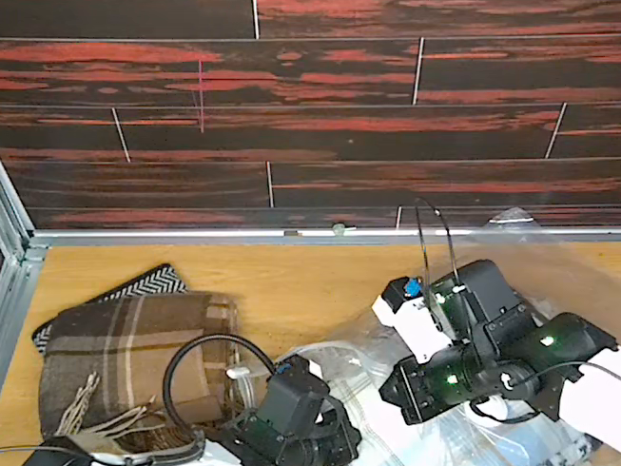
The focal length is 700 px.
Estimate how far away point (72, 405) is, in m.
0.93
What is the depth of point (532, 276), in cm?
114.7
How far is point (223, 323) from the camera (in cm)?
104.6
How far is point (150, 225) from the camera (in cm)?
124.8
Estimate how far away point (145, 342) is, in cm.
101.9
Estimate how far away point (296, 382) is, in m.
0.73
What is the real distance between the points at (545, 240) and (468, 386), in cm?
64.1
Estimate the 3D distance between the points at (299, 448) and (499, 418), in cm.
22.5
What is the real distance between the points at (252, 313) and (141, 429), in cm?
26.6
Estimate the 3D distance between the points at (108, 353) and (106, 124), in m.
0.35
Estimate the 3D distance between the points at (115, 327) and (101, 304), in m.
0.08
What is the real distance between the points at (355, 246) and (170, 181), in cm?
33.5
